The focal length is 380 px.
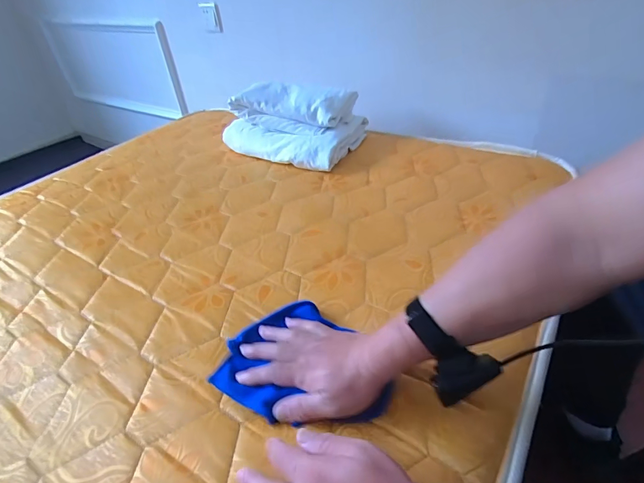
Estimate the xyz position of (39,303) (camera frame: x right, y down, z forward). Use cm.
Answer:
(-45.6, 10.0, 60.7)

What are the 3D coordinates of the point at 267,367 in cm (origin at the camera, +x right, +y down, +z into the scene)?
(-6.7, 15.4, 45.9)

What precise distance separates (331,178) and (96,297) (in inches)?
20.15

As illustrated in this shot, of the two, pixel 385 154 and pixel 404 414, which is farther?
pixel 385 154

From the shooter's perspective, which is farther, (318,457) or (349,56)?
(349,56)

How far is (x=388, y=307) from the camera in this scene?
1.749 feet

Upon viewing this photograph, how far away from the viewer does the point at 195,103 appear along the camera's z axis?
5.438ft

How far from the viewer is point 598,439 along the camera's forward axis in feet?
2.367

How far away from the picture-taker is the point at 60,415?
45.1cm

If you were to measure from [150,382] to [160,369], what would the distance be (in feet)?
0.062

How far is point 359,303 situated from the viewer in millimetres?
546

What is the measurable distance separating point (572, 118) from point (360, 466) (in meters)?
0.922

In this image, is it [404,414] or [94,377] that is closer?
[404,414]

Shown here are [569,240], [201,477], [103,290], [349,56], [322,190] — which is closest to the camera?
[569,240]

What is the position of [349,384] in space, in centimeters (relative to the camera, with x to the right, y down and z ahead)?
(2.9, 15.1, 39.7)

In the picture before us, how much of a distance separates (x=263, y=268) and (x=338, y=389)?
0.270m

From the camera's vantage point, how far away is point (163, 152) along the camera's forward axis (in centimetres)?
98.9

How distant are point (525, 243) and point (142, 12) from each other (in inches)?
67.43

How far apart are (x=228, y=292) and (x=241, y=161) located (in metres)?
0.461

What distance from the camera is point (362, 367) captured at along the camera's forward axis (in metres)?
0.398

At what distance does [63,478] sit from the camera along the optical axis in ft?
1.287

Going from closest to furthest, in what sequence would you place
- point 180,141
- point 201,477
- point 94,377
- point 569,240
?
point 569,240
point 201,477
point 94,377
point 180,141

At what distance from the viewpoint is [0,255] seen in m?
0.717
